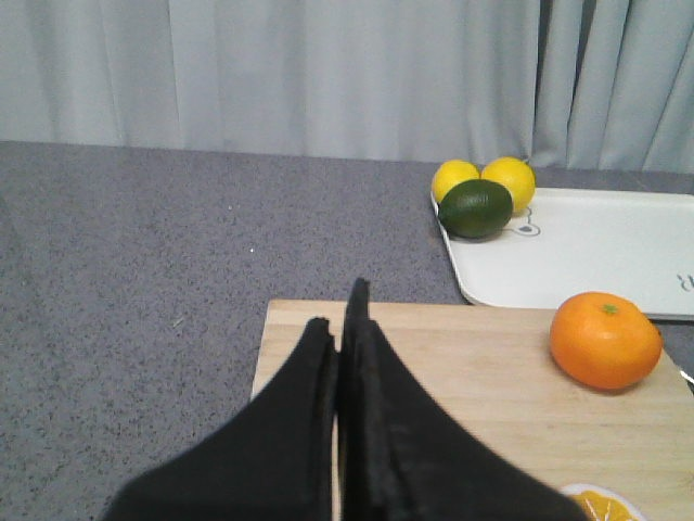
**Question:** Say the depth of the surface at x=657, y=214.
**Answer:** Roughly 69.0 centimetres.

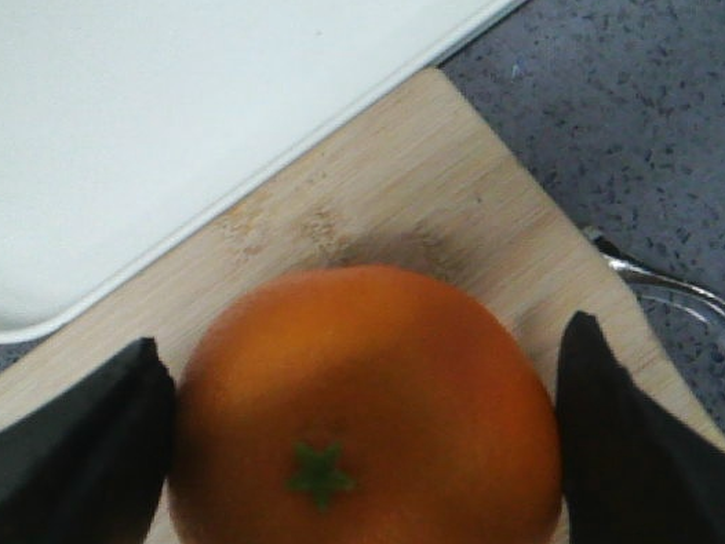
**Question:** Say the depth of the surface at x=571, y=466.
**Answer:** Roughly 10.9 centimetres.

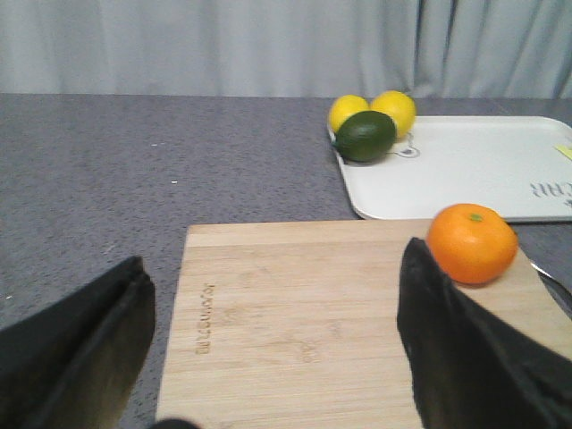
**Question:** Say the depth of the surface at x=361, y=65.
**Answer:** Roughly 75.7 centimetres.

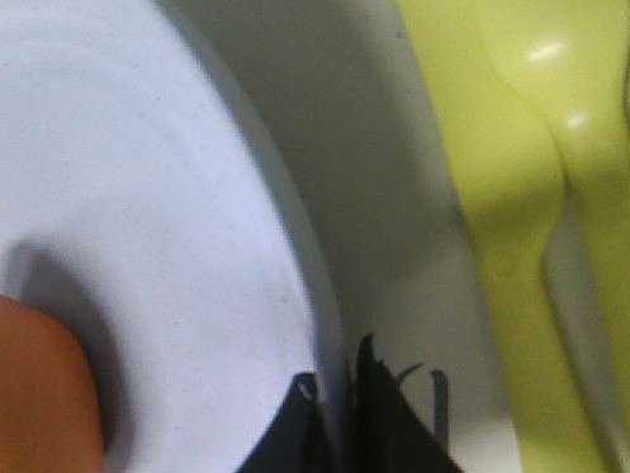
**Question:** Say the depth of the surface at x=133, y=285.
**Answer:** Roughly 15.4 centimetres.

